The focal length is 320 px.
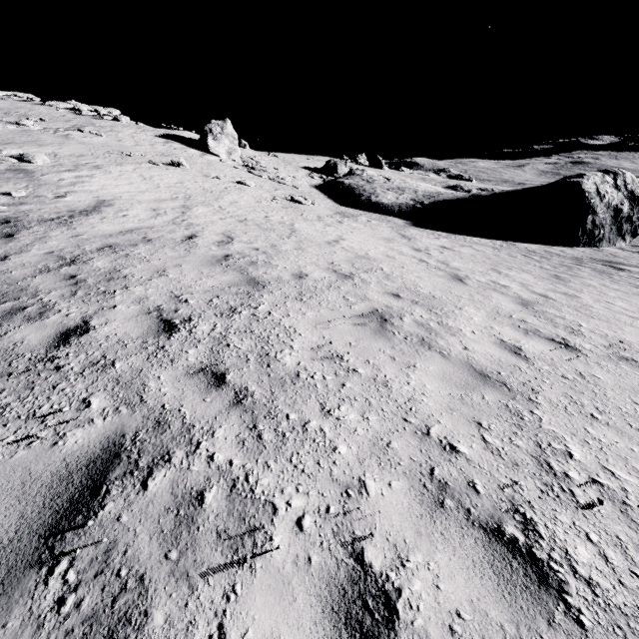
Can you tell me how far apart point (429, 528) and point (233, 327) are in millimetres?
3191

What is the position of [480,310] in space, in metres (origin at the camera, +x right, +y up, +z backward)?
(3.09, 0.18, -6.11)

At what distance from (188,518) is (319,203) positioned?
903 inches

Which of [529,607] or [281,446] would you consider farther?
[281,446]

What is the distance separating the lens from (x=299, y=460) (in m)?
2.49

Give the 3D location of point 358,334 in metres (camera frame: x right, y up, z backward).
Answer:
(0.56, -0.22, -4.57)

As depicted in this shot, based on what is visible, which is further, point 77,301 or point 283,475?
point 77,301

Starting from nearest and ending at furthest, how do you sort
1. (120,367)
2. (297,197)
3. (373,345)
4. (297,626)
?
(297,626) < (120,367) < (373,345) < (297,197)

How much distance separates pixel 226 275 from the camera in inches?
249

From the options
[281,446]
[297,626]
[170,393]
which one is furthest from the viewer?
[170,393]

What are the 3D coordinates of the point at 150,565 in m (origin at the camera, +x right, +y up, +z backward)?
(-0.96, -1.39, -1.81)

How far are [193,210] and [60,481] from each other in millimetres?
12346

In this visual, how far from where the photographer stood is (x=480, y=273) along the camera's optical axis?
30.9 ft

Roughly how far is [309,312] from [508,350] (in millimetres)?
3005

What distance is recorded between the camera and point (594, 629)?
1.69 m

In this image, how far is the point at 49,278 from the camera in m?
5.43

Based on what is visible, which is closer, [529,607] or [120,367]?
[529,607]

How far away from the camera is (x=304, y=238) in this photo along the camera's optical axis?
10742mm

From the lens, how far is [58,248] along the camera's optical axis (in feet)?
23.3

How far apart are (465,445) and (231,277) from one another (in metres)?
4.96

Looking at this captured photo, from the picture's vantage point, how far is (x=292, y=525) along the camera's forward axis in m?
2.06

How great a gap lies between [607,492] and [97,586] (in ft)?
11.6

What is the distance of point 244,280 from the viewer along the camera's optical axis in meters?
6.18
